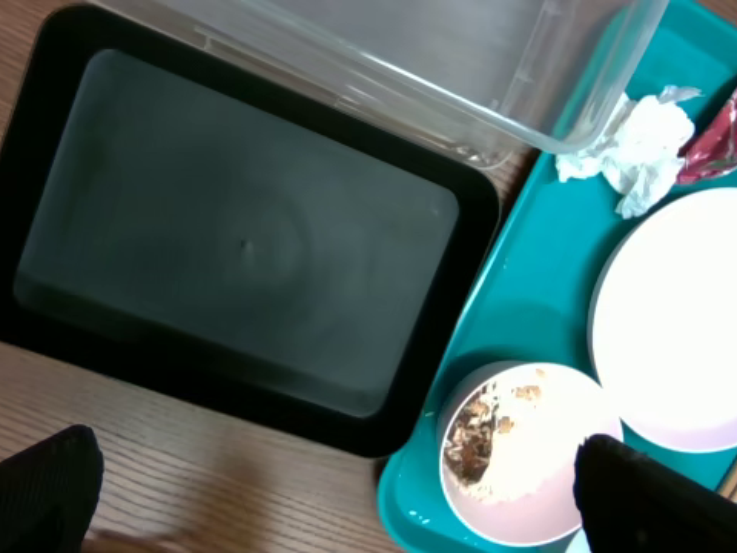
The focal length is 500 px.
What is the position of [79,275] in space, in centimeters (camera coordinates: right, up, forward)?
(-17.9, 0.0, 29.8)

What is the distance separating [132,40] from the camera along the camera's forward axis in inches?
10.98

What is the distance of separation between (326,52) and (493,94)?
4.48 inches

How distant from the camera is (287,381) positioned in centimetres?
32.9

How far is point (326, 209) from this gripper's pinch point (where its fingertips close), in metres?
0.238

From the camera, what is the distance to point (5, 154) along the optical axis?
0.834 feet

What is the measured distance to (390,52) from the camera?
318 mm

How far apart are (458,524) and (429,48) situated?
1.081 feet

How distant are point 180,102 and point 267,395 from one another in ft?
0.634

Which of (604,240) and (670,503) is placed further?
(604,240)

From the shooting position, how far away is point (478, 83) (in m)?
0.330

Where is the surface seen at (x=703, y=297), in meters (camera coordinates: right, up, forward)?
(0.241, -0.015, 0.370)

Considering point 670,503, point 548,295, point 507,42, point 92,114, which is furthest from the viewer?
point 548,295

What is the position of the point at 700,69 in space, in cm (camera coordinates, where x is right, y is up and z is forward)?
(22.9, 14.2, 35.4)

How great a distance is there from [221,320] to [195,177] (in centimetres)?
9.1

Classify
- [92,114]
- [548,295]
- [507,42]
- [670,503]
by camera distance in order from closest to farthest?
1. [670,503]
2. [92,114]
3. [507,42]
4. [548,295]

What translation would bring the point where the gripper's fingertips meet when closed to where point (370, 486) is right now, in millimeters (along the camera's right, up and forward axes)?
(7, -112, 253)

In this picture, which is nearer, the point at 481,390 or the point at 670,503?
the point at 670,503

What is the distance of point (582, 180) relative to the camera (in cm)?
34.8

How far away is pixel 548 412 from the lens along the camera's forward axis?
345mm

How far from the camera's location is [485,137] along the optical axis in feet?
1.061

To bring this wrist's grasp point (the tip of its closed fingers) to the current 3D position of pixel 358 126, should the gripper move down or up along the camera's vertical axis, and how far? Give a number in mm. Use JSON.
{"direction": "up", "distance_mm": 124}

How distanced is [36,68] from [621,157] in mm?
345

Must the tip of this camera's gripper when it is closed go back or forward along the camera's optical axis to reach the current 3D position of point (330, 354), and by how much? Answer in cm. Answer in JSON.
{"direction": "forward", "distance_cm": 23.7}

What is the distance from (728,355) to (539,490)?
17.5 cm

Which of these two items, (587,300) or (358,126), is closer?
(358,126)

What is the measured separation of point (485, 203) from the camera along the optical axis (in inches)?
12.05
